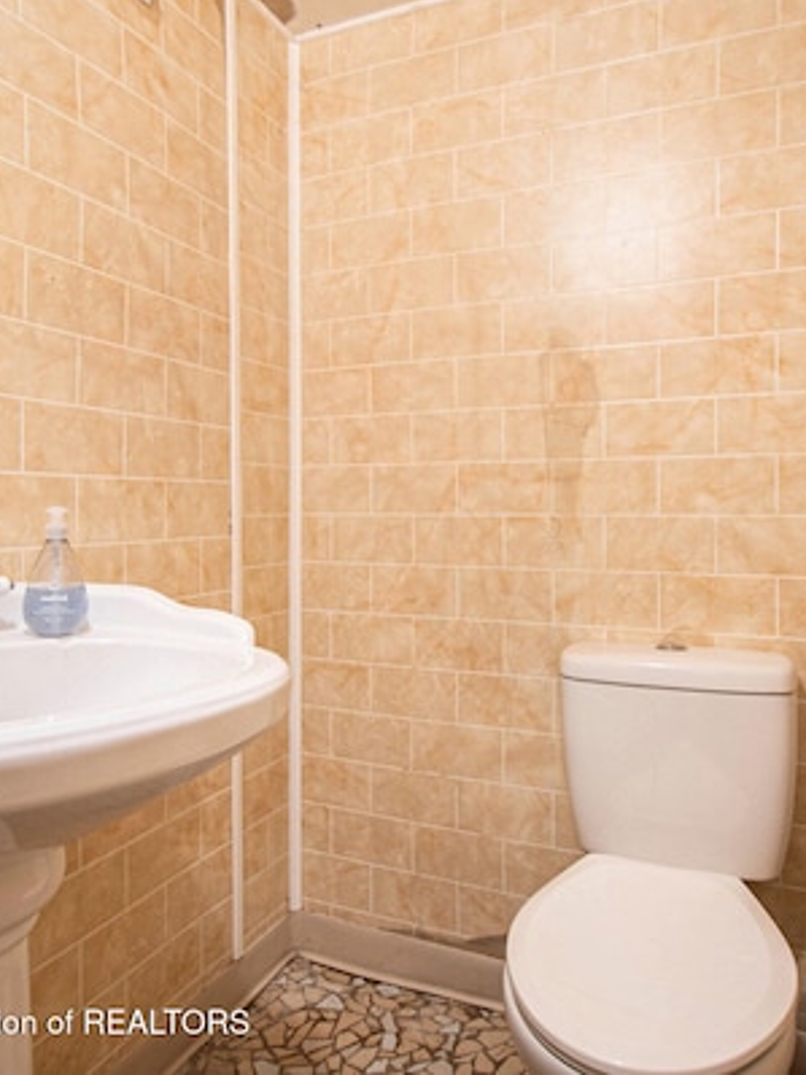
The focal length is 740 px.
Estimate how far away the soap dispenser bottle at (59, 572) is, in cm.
107.2
